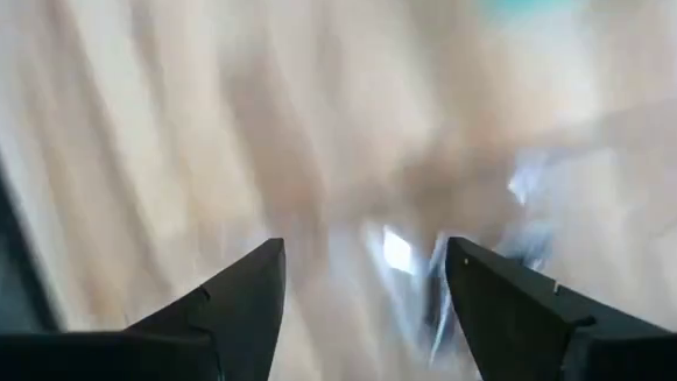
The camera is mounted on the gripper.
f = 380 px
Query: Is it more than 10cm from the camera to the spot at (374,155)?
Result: Yes.
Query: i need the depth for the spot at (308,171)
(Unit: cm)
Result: About 26.0cm.
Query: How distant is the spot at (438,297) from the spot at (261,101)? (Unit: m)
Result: About 0.181m.
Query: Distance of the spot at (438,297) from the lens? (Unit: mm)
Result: About 260mm.
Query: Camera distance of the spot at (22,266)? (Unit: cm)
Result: About 28.7cm.
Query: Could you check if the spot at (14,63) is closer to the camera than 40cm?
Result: Yes.
